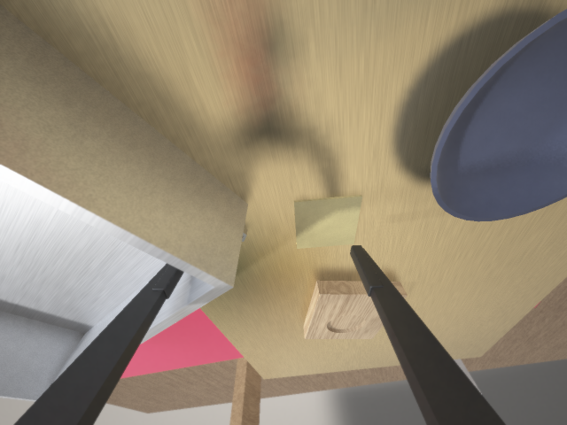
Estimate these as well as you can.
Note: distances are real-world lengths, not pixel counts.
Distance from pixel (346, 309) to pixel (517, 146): 0.189 metres
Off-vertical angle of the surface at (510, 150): 90°
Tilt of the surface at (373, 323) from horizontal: 0°
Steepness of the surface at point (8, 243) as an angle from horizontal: 0°
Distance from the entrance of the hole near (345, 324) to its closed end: 0.004 metres
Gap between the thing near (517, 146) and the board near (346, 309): 0.104 metres
